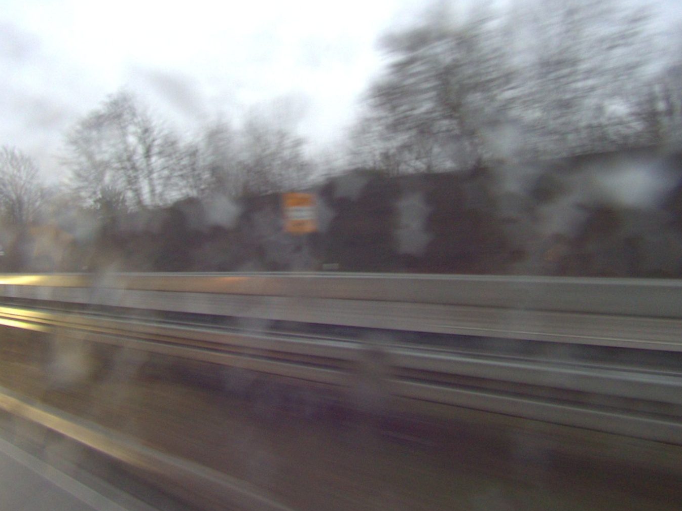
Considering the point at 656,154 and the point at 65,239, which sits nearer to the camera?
the point at 656,154

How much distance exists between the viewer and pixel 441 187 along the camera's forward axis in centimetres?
2254

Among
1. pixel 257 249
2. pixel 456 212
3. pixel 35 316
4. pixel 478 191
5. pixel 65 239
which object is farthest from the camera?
pixel 65 239

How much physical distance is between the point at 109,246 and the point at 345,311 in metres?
38.5

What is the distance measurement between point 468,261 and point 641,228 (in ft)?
20.8

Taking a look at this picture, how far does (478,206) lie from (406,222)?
3706mm

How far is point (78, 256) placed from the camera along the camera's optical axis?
41759 mm

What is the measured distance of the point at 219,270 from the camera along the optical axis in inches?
1179

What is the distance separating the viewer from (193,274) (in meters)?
31.8

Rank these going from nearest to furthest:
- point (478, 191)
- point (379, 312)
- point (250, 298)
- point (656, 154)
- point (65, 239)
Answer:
point (379, 312), point (250, 298), point (656, 154), point (478, 191), point (65, 239)

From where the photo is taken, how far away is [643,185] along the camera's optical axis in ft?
59.0

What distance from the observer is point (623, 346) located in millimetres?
3444

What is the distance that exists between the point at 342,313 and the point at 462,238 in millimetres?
19251

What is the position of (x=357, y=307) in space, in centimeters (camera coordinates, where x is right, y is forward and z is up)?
(12, 395, -39)

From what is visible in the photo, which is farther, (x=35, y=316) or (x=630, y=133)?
(x=630, y=133)

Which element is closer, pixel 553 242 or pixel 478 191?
pixel 553 242

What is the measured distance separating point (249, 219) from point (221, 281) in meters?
4.22

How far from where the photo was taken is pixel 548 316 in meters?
3.14

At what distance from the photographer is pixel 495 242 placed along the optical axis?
22.5 meters

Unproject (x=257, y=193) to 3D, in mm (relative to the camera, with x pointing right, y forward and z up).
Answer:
(-5048, 29938, 3601)

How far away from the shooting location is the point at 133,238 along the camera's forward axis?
38258 mm

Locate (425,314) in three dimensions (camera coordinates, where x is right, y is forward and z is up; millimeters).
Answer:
(556, 3475, -386)

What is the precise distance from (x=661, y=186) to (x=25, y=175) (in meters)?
60.8
